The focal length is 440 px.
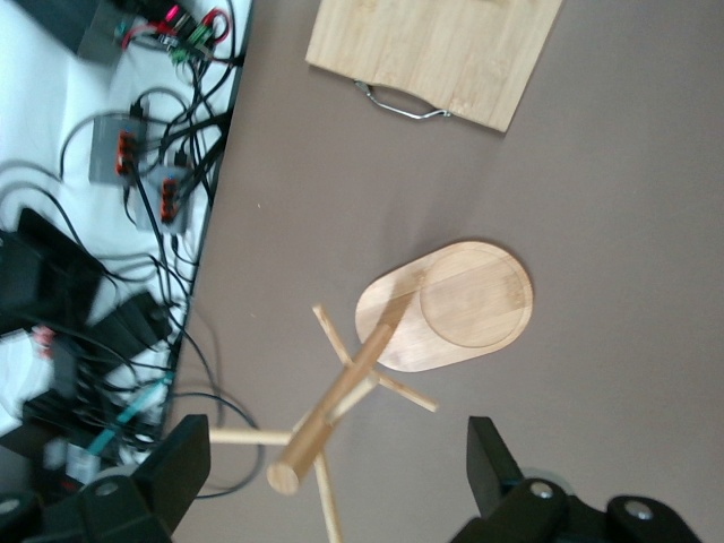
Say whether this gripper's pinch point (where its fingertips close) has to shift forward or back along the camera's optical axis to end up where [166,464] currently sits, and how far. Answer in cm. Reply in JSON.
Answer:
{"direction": "back", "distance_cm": 4.6}

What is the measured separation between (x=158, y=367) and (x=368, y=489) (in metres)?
0.373

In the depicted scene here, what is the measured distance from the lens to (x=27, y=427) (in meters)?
0.725

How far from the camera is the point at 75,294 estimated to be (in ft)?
2.231

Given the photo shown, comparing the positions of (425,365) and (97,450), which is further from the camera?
(97,450)

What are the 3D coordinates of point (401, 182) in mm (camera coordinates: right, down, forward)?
(42, -110, 516)

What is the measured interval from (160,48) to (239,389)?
482 mm

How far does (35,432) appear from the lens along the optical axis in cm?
72.2

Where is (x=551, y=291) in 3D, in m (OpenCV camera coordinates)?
(0.211, 0.017, 0.497)

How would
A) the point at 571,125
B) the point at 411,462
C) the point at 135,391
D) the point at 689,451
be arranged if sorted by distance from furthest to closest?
the point at 135,391 → the point at 411,462 → the point at 689,451 → the point at 571,125

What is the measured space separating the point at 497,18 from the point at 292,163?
0.276 m

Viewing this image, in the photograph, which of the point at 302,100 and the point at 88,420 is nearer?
the point at 302,100

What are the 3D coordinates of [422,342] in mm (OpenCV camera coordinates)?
(71, 82, 546)

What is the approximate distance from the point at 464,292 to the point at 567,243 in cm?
12.4

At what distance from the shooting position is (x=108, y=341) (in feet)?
2.208

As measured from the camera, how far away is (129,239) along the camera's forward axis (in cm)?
65.4

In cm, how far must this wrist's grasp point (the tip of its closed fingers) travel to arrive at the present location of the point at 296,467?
15.6

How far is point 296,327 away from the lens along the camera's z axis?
23.81 inches

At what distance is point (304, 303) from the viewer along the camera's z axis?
1.942 feet

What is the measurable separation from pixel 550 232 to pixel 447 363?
0.197 m

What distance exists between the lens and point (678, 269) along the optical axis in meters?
0.454

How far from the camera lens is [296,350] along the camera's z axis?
2.014 feet

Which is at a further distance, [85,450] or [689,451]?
[85,450]

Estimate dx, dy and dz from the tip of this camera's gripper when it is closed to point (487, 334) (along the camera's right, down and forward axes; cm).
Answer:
(15.5, 0.7, 35.7)

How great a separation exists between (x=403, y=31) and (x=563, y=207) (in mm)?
254

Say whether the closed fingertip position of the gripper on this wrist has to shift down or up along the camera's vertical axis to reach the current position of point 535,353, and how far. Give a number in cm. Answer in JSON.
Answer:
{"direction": "down", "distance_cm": 2.9}

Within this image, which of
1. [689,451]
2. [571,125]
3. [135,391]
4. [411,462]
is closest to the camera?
[571,125]
